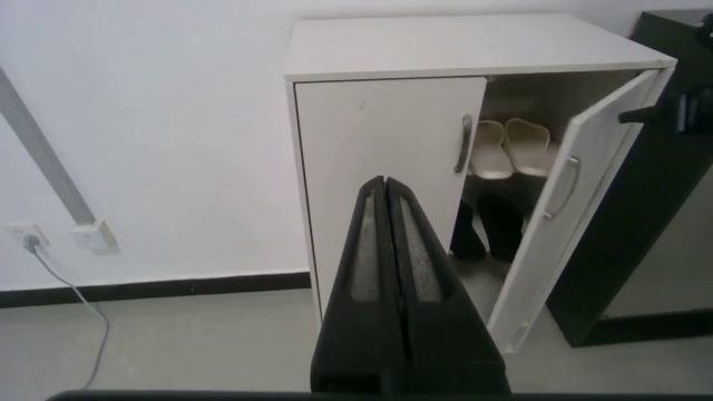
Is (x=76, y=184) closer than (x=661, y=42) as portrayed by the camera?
No

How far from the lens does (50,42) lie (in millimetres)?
619

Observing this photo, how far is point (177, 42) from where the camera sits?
24.96 inches

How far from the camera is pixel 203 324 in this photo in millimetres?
978

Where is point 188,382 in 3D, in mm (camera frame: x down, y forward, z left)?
(421, 871, 394)

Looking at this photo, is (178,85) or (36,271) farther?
(36,271)

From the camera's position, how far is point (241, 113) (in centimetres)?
72.0

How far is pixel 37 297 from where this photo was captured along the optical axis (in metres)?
1.00

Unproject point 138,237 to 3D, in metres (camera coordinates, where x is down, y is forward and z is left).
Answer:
(0.077, 0.898, 0.529)

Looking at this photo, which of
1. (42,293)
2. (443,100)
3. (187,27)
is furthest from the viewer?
(42,293)

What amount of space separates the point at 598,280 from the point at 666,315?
0.28 meters

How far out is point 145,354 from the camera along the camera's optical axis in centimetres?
91.9

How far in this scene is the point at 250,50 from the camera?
0.65 metres

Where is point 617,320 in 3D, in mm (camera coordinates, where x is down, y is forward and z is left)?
(273, 871, -634)

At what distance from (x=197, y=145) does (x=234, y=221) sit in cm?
21.3

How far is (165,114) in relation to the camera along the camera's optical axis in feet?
2.33

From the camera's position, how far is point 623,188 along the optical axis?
722mm

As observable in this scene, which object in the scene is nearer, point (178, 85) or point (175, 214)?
point (178, 85)

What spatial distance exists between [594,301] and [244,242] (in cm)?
83.9

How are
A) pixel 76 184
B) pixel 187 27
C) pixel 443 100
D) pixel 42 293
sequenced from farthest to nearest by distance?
pixel 42 293
pixel 76 184
pixel 187 27
pixel 443 100

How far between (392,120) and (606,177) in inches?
14.32

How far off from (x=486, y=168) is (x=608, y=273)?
0.43 metres

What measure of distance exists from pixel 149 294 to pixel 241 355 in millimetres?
330
